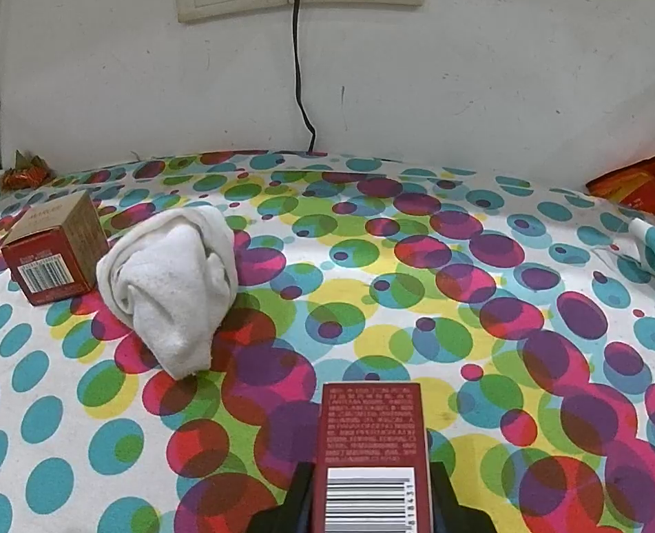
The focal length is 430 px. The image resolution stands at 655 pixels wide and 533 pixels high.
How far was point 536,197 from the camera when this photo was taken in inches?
10.15

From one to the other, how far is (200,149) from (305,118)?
96 mm

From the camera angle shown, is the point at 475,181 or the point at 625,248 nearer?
the point at 625,248

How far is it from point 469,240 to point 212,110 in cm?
22.0

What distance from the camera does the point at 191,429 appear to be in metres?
0.138

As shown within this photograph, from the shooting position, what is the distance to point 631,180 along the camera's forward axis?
0.242 metres

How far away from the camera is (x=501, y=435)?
0.126m

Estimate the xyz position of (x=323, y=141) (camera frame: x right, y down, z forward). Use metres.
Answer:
(-0.004, -0.094, 0.309)

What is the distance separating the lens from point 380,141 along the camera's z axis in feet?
0.981

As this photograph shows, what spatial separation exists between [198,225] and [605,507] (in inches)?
7.03

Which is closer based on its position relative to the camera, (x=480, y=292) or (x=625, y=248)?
(x=480, y=292)

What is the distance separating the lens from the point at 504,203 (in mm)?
251

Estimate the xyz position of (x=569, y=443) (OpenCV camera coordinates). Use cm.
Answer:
(8.4, 5.8, 12.0)

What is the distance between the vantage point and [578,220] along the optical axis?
236 millimetres

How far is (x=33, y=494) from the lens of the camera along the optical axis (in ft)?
0.381

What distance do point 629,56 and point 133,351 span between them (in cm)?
33.5
